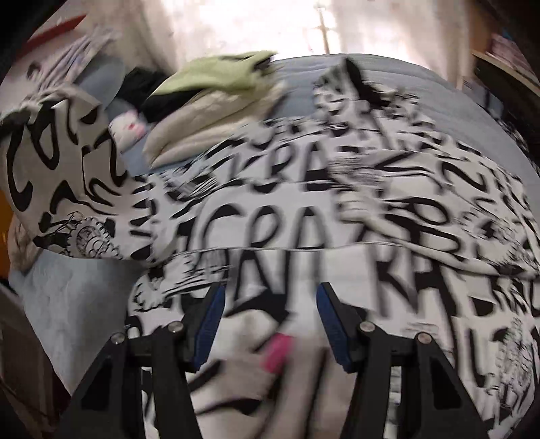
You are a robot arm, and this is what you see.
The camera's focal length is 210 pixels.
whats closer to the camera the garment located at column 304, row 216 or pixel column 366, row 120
the garment located at column 304, row 216

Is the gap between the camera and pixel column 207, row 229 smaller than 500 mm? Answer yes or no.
yes

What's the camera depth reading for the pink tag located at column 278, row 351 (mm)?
approx. 148 mm

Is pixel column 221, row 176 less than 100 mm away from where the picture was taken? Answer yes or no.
no

